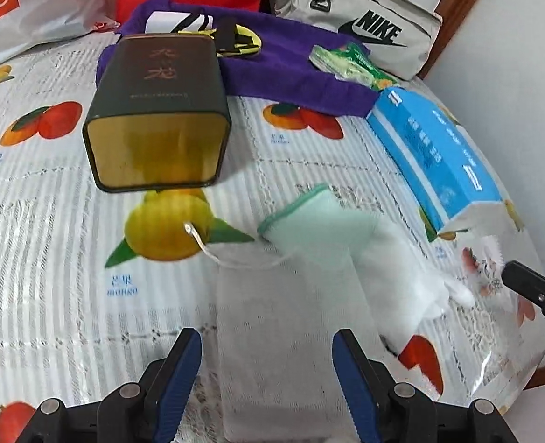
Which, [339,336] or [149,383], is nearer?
[149,383]

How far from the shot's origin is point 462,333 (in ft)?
0.614

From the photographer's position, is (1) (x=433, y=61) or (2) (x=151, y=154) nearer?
(2) (x=151, y=154)

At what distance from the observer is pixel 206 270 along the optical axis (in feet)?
0.505

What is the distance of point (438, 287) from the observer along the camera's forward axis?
17.8 centimetres

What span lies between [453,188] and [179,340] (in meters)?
0.239

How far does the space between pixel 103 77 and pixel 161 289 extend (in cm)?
13.4

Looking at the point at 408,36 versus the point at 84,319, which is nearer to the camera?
the point at 84,319

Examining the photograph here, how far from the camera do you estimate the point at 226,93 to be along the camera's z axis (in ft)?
0.830

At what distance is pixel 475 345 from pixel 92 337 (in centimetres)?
28.2

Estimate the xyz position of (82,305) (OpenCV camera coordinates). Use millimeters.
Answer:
(-100, 40, 121)

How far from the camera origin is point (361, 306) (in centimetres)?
16.3

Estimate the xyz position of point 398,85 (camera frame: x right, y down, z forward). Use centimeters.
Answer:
(16.7, -18.9, 32.9)

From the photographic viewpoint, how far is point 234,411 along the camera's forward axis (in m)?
0.117

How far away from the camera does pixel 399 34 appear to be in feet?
1.338

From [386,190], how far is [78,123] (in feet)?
0.903

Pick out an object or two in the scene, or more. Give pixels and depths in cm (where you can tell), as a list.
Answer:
- small fruit-printed wipe packet (484, 267)
- white towel (402, 278): 17.0 cm
- dark green tin box (160, 110): 12.9 cm
- white mesh pouch (276, 339)
- mint green cloth (314, 227): 18.8 cm

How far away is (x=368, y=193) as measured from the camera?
0.780 feet
